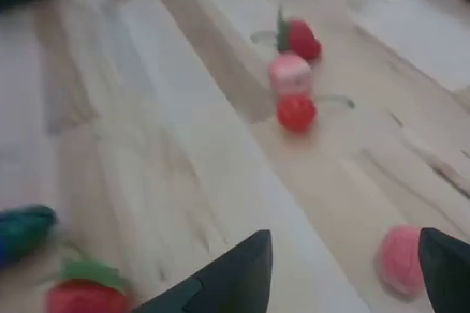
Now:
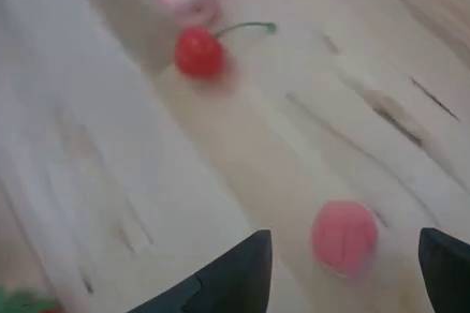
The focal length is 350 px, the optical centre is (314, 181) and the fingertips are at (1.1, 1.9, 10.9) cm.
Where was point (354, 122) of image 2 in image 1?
[415, 176]
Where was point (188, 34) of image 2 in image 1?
[290, 97]
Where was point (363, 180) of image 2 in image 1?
[421, 219]
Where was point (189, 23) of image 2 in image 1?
[290, 91]
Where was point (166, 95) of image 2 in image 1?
[259, 140]
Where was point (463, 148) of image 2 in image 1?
out of view
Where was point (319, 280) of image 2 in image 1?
[379, 294]
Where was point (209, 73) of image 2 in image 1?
[300, 127]
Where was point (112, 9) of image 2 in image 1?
[224, 78]
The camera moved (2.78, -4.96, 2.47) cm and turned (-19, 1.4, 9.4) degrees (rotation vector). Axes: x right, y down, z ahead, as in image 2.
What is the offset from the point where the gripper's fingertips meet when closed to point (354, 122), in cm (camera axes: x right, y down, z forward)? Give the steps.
Match in image 1: (415, 176)
Lens distortion: small
With the camera's turn undone = (415, 176) rotated by (19, -1.4, -9.4) degrees = (400, 38)
Parallax in y = 38 - 122 = -84 px
Pixels from centre = 38 - 181 = -143 px
Depth = (focal length · move down - pixels from centre · move ahead) / parallax = (350 · (-4.96) - (-143) · 2.47) / (-84) = (-1736 - (-353.21)) / (-84) = -1382.79 / (-84) = 16.5 cm
Right of the camera = (x - centre x) · depth / focal length = (354 - 314) · 16.5 / 350 = 1.9 cm
Down from the camera = (y - centre y) · depth / focal length = (122 - 181) · 16.5 / 350 = -2.8 cm
From the fingertips = (right, down, depth) - fingertips = (1.9, -2.8, 16.5) - (1.1, 1.9, 10.9) = (0.8, -4.7, 5.6) cm
Between the fingers? no
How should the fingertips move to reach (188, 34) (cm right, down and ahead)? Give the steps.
Match in image 1: (290, 97)
Lens distortion: small
With the camera's turn undone = (290, 97) rotated by (19, -1.4, -9.4) degrees = (251, -35)
Parallax in y = -35 - 34 = -69 px
Pixels from centre = -35 - 181 = -216 px
Depth = (focal length · move down - pixels from centre · move ahead) / parallax = (350 · (-4.96) - (-216) · 2.47) / (-69) = (-1736 - (-533.52)) / (-69) = -1202.48 / (-69) = 17.4 cm
Right of the camera = (x - centre x) · depth / focal length = (188 - 314) · 17.4 / 350 = -6.3 cm
Down from the camera = (y - centre y) · depth / focal length = (34 - 181) · 17.4 / 350 = -7.3 cm
From the fingertips = (right, down, depth) - fingertips = (-6.3, -7.3, 17.4) - (1.1, 1.9, 10.9) = (-7.4, -9.2, 6.5) cm
Between the fingers? no
